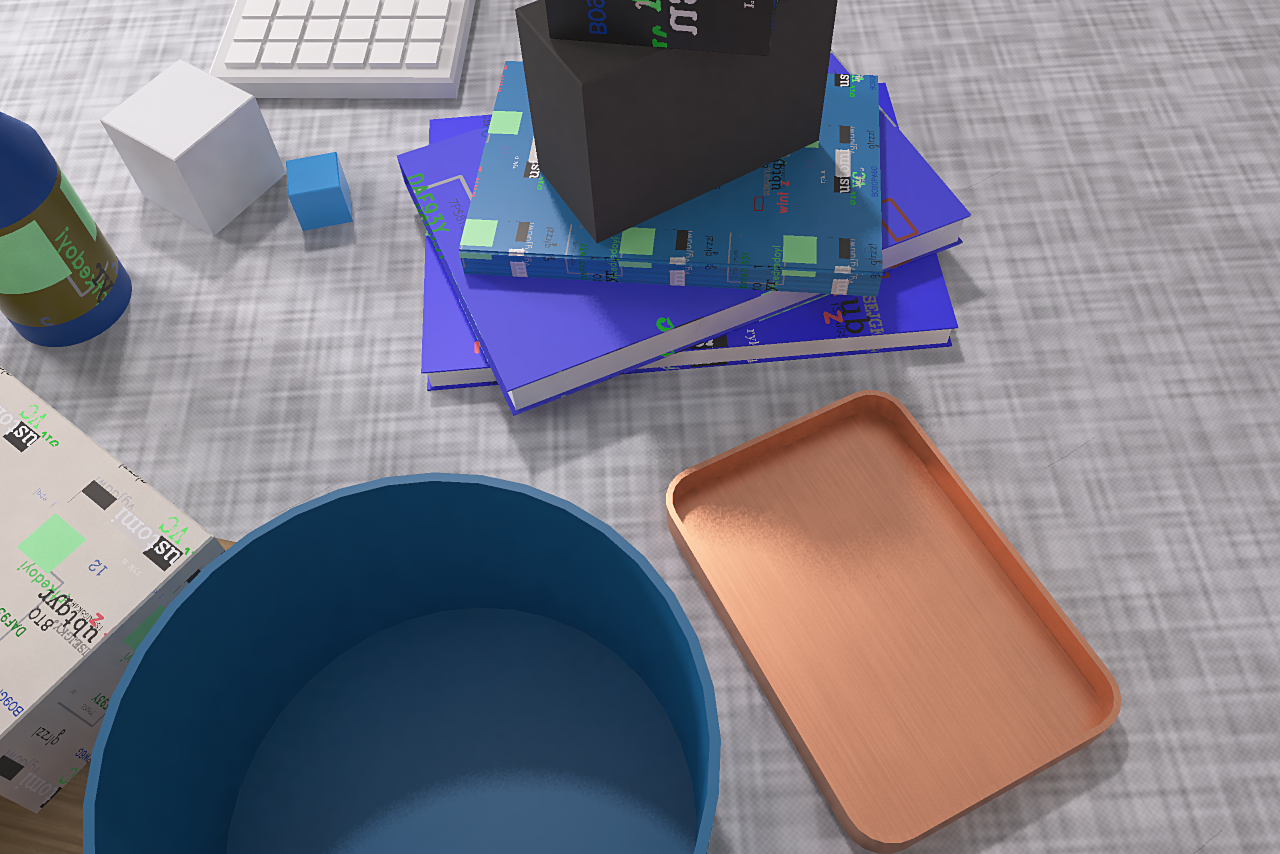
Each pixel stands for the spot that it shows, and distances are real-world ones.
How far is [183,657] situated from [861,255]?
0.956ft

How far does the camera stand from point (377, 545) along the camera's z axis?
0.369m

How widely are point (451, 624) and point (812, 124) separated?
10.13 inches

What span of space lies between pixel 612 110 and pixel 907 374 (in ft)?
0.559

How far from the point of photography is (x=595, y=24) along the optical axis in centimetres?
39.5

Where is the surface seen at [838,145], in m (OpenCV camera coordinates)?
(0.087, -0.123, 0.486)

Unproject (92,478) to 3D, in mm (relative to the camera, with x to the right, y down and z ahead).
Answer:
(-198, 19, 402)

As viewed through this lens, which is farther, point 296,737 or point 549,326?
point 549,326

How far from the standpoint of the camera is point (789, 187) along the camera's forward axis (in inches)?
18.64

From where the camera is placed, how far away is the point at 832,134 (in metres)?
0.490

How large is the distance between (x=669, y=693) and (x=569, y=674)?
4.7 cm

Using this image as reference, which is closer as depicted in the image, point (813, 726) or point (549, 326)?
point (813, 726)

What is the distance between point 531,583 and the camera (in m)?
0.393

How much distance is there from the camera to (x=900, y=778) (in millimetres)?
381

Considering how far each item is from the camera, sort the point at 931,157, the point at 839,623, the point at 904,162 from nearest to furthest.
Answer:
the point at 839,623 → the point at 904,162 → the point at 931,157

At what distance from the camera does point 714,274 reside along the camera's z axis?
1.498ft

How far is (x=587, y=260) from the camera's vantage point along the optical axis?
45.7 cm
